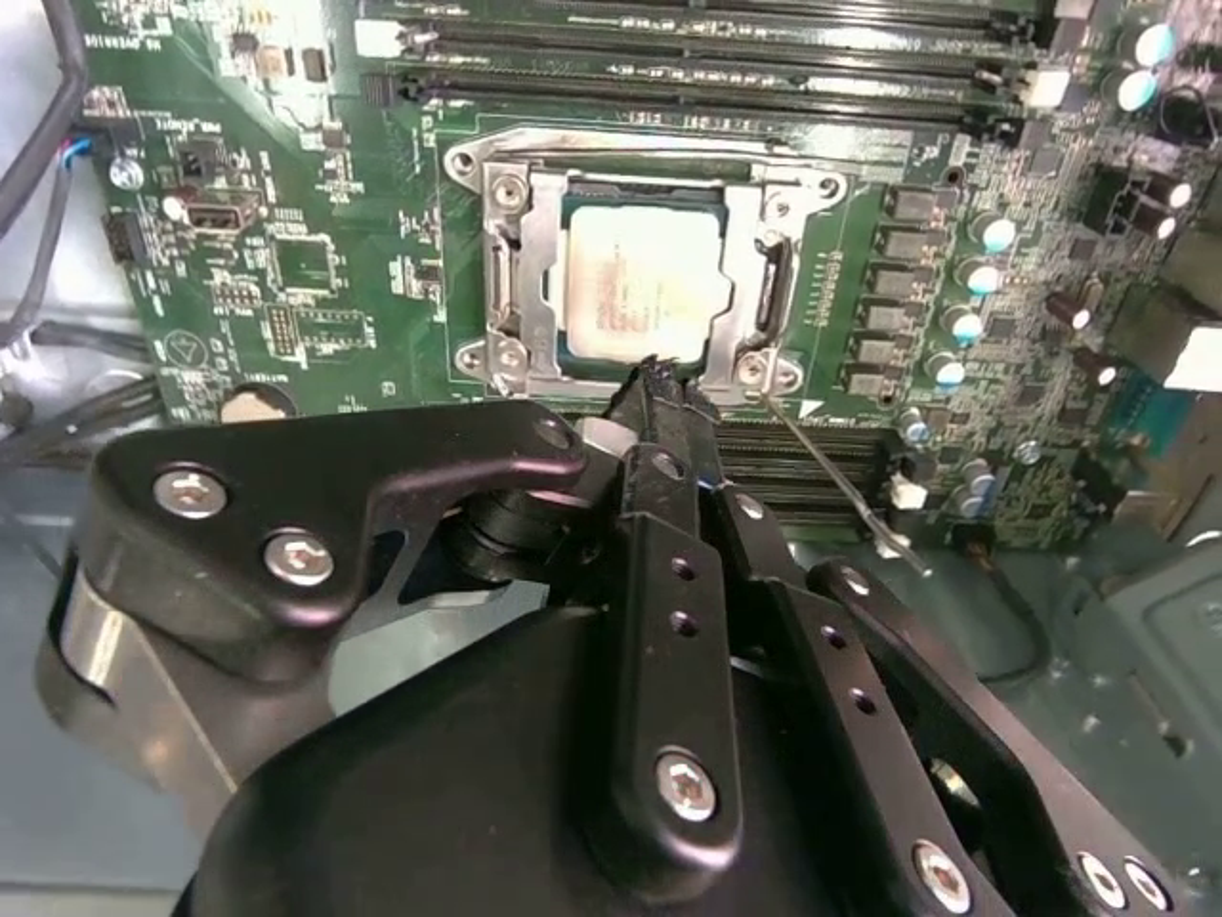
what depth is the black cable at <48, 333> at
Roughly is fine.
235 mm

